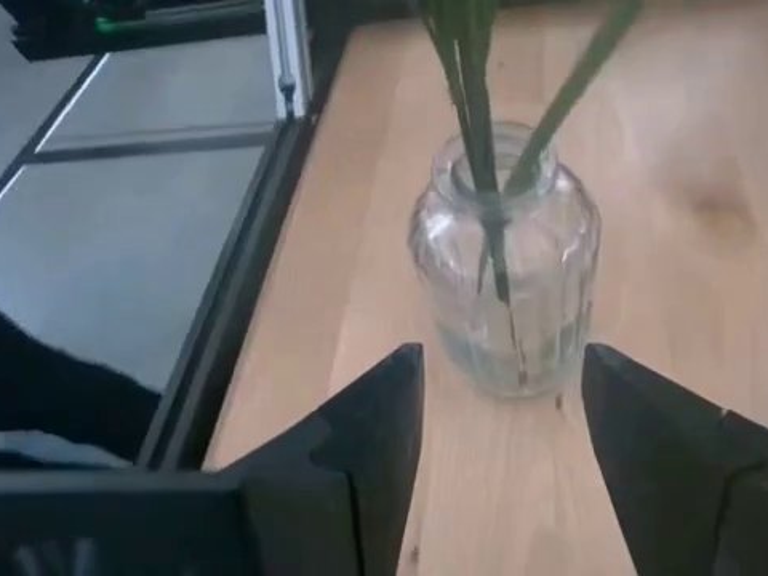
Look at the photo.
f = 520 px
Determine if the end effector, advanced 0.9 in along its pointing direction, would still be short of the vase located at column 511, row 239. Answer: Yep
